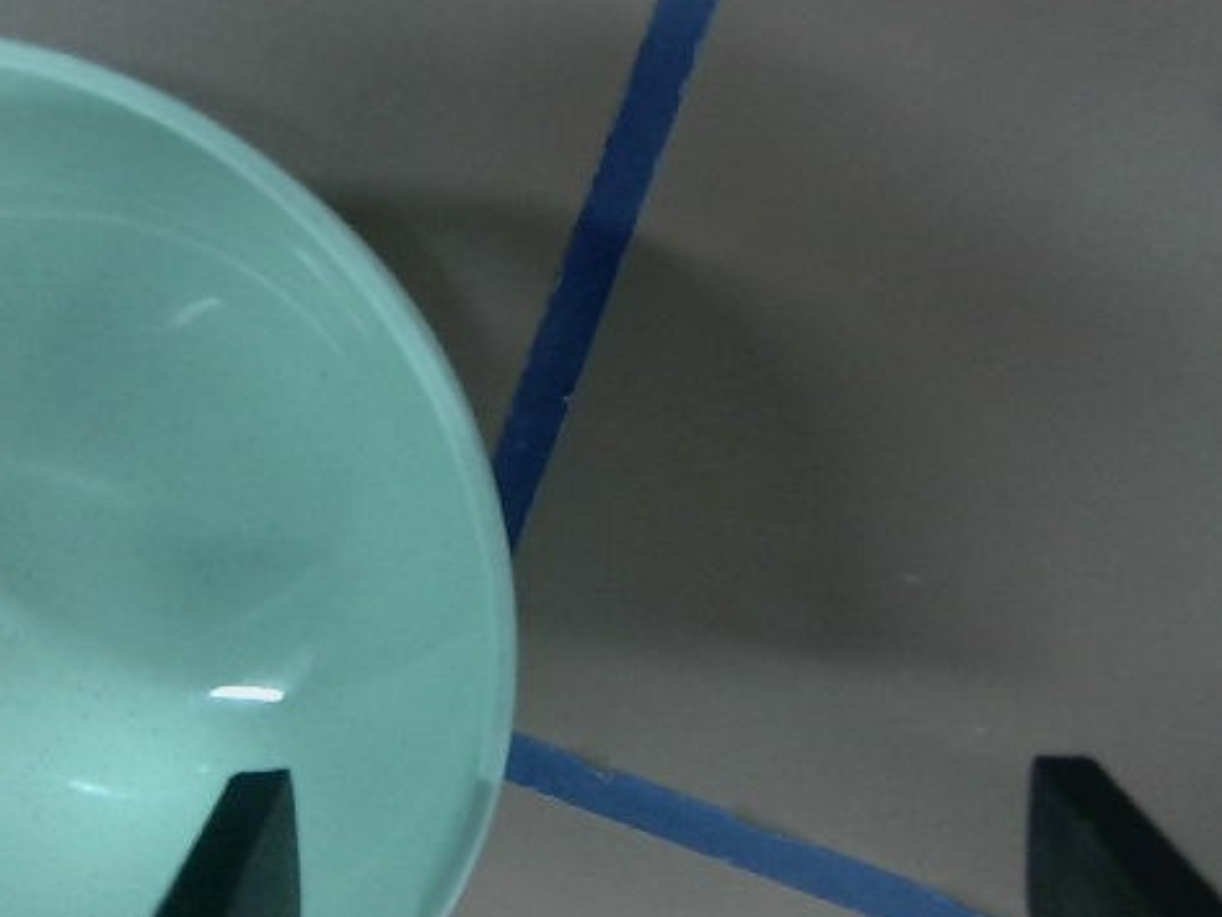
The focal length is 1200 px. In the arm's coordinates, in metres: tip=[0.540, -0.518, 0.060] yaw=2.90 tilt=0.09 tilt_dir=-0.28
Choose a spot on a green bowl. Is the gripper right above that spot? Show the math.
Green bowl: at (115, 521)
Where the gripper would land: (661, 646)
Gap right in the image ≈ -0.094 m
Gap up in the image ≈ 0.026 m
Image right, in the arm's axes = (cos(yaw), sin(yaw)) = (cos(2.90), sin(2.90)) = (-0.971, 0.239)
Image up, in the arm's axes = (-sin(yaw), cos(yaw)) = (-0.239, -0.971)
Move = gap right × image right + gap up × image up = -0.094 × (-0.971, 0.239) + 0.026 × (-0.239, -0.971) = (0.085, -0.048) m
New position = tip + move = (0.540, -0.518) + (0.085, -0.048) = (0.625, -0.566) m
Distance to move = √(0.085² + (-0.048)²) = 0.098 m
Lined up (within 0.02 m)? 0.098 ≥ 0.02, so no
